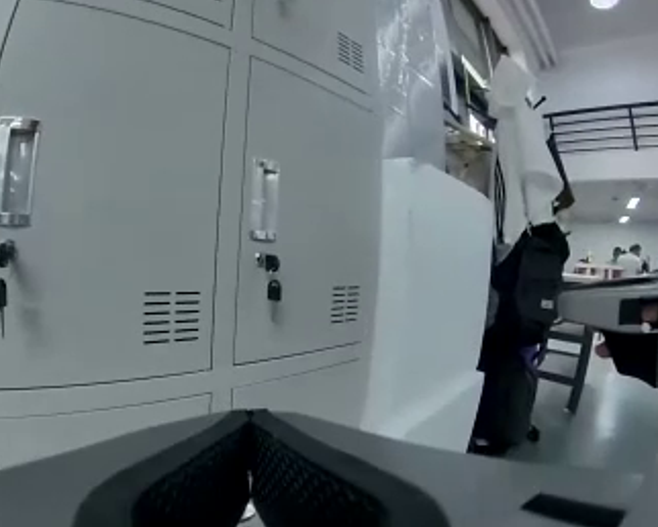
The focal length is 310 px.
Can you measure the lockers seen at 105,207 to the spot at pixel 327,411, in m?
0.469
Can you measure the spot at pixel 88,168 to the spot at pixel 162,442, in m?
0.289
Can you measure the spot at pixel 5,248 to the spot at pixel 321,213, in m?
0.405
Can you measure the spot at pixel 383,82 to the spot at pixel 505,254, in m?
0.907
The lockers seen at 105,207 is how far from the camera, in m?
0.252
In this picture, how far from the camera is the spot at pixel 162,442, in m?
0.075
